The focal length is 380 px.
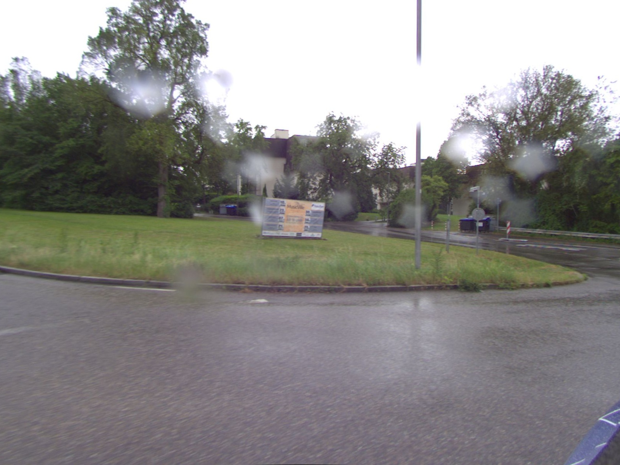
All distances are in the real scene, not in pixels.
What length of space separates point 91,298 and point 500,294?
805 cm

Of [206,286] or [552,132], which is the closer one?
[206,286]

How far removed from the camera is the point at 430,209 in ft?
157

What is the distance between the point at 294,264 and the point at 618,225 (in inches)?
1224

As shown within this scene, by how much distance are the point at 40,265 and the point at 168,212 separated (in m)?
30.4

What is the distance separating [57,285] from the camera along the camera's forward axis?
7.38 metres

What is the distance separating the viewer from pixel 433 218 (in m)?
47.7

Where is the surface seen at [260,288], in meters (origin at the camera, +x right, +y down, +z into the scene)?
(-1.00, 1.09, 7.84)

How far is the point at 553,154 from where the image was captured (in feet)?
103

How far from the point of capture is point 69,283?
761 centimetres

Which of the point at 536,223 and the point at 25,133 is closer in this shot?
the point at 536,223

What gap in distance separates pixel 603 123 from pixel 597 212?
6.81m

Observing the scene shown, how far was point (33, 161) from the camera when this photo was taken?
3762 cm

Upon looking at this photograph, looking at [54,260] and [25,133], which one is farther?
[25,133]

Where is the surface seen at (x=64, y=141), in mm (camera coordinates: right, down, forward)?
(-23708, -8495, 36624)

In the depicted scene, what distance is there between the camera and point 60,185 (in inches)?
1511

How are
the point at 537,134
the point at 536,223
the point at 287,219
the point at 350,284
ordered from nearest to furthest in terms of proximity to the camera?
the point at 350,284 → the point at 287,219 → the point at 537,134 → the point at 536,223

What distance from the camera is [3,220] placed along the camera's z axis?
23.8m

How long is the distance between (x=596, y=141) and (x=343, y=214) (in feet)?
89.5

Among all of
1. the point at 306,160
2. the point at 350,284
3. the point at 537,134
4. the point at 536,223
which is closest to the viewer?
the point at 350,284

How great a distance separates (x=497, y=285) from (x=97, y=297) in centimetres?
870

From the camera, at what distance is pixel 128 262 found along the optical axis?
859cm

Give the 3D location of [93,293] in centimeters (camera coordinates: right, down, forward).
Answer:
(-388, 105, 683)
